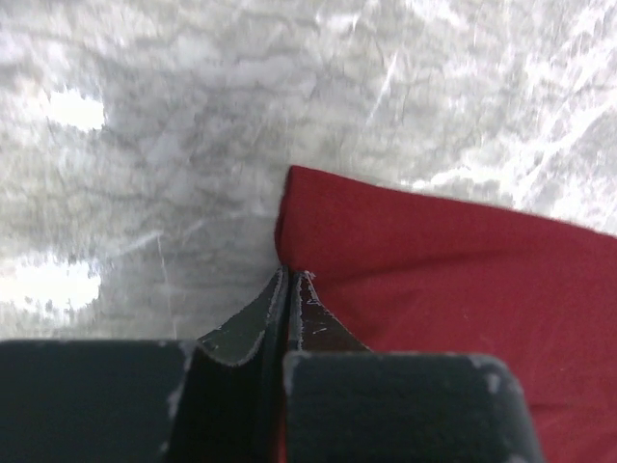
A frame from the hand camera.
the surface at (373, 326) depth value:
17 centimetres
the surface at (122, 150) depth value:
12 centimetres
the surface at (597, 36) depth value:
18 centimetres
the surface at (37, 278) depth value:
12 centimetres
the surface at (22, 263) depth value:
12 centimetres
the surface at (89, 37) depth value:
11 centimetres
